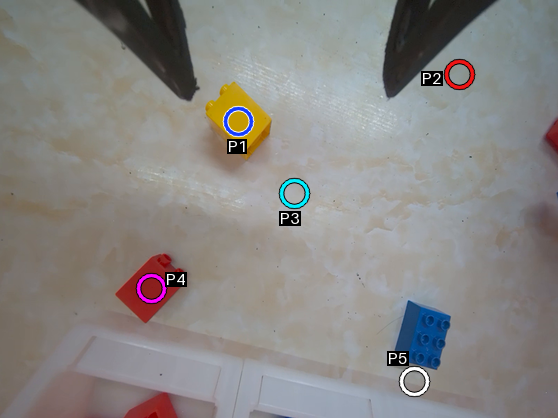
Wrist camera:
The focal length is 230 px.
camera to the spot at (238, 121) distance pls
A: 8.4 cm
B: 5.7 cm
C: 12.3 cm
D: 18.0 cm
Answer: D: 18.0 cm
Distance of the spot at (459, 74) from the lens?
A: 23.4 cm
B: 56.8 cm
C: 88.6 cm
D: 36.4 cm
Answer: A: 23.4 cm
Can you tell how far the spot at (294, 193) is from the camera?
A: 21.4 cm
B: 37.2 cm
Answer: A: 21.4 cm
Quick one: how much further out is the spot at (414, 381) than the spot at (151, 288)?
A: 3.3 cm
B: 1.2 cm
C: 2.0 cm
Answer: A: 3.3 cm
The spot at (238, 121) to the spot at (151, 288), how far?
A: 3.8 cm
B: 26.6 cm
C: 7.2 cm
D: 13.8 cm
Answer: D: 13.8 cm
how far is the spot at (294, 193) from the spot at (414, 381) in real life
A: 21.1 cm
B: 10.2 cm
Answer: A: 21.1 cm
